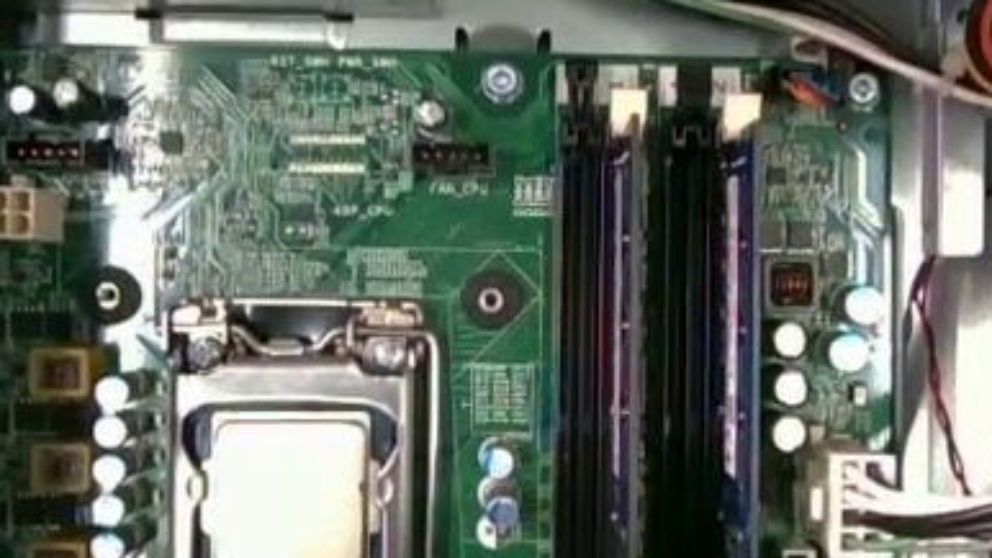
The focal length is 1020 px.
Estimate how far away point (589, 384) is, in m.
0.199
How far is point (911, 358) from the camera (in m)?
0.214
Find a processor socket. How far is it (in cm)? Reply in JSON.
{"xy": [291, 495], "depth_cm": 19.4}
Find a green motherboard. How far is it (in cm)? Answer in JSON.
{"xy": [340, 181], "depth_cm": 20.2}
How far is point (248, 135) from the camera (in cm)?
20.2
